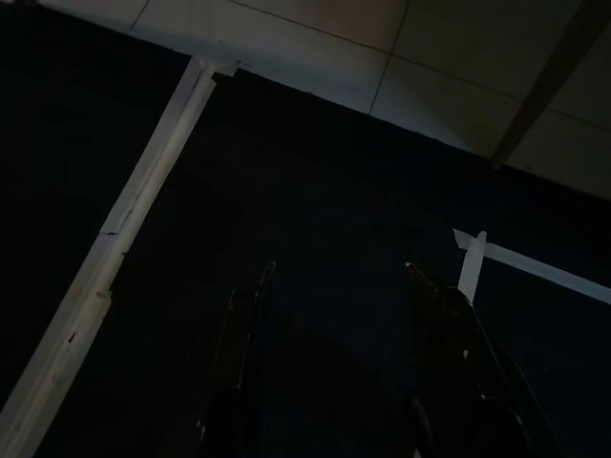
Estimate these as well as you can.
Operator: Which is closer to where the photo was taken from, the surface at (334, 187) or the surface at (113, 277)?
(1) the surface at (334, 187)
(2) the surface at (113, 277)
Robot: (2) the surface at (113, 277)
Operator: i need the depth for the surface at (173, 52)
(1) 151.7cm
(2) 77.6cm
(3) 296.4cm
(4) 579.4cm
Robot: (2) 77.6cm
Operator: Between the surface at (499, 353) and the surface at (187, 168), how much farther out is the latter?
(1) 202.1cm
(2) 91.6cm
(3) 61.7cm
(4) 136.1cm
Robot: (3) 61.7cm
Operator: Give me the range from the camera to the surface at (549, 178).
(1) 38.6cm
(2) 76.7cm
(3) 19.4cm
Robot: (2) 76.7cm
Operator: Report the point-to-point distance between the surface at (574, 21) and the surface at (499, 353).
(1) 61.4cm
(2) 31.5cm
(3) 16.1cm
Robot: (1) 61.4cm
Operator: Depth estimate for the surface at (574, 21), please.
(1) 24.7cm
(2) 51.2cm
Robot: (2) 51.2cm
